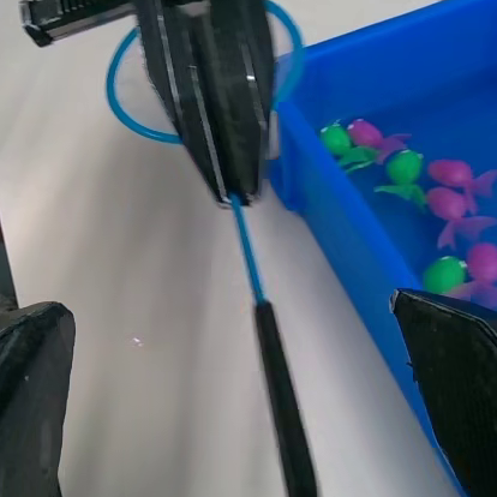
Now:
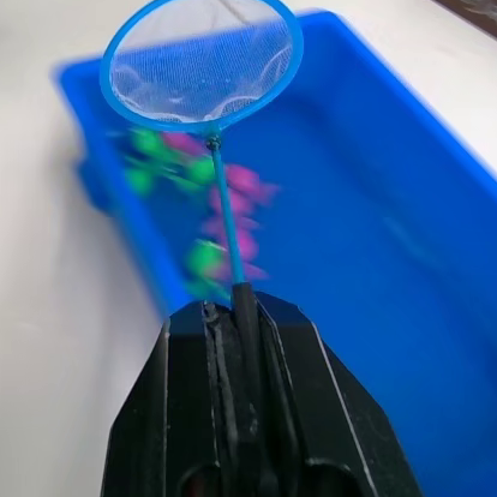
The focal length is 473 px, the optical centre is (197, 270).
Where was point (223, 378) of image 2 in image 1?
on the gripper
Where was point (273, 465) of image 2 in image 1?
on the gripper
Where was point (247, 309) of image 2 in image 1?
on the gripper
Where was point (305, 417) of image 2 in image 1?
on the gripper
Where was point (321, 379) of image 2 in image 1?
on the gripper
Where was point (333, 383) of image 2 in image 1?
on the gripper
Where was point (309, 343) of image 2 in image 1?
on the gripper
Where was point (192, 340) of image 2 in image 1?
on the gripper
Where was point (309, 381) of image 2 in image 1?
on the gripper
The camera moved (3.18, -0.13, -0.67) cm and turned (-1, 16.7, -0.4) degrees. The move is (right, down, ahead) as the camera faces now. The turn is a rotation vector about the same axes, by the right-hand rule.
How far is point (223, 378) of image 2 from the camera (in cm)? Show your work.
In image 1: it moves with the camera, so can't triangulate
Estimated depth ≈ 6.8 cm
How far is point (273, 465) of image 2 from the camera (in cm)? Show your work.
In image 1: it moves with the camera, so can't triangulate
Estimated depth ≈ 6.3 cm
